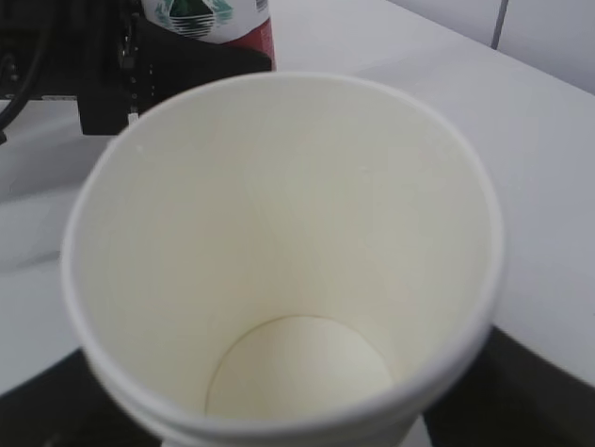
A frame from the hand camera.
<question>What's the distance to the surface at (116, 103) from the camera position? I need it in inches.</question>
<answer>9.2</answer>
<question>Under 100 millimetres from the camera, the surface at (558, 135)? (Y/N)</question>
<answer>N.</answer>
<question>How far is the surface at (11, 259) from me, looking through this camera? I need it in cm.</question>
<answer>27.1</answer>
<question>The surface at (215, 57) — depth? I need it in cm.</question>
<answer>23.7</answer>
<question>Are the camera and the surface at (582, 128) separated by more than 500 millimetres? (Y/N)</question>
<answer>N.</answer>
